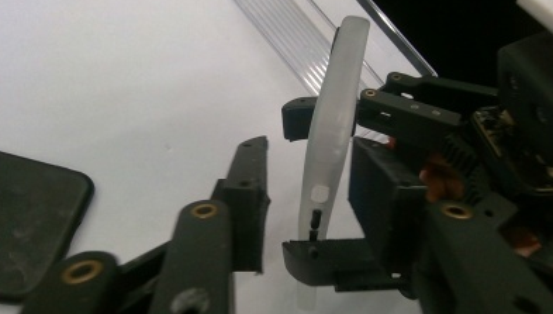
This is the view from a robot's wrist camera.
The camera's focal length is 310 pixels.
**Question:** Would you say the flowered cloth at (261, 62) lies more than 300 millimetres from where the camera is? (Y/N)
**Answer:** I can't answer that: there isn't a flowered cloth in the photo.

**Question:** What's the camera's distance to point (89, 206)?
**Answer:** Roughly 197 millimetres

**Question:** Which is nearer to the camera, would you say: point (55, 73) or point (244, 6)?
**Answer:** Point (55, 73)

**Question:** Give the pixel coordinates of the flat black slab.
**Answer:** (23, 228)

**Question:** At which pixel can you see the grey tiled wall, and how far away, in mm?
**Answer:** This image doesn't seem to have a grey tiled wall in it.

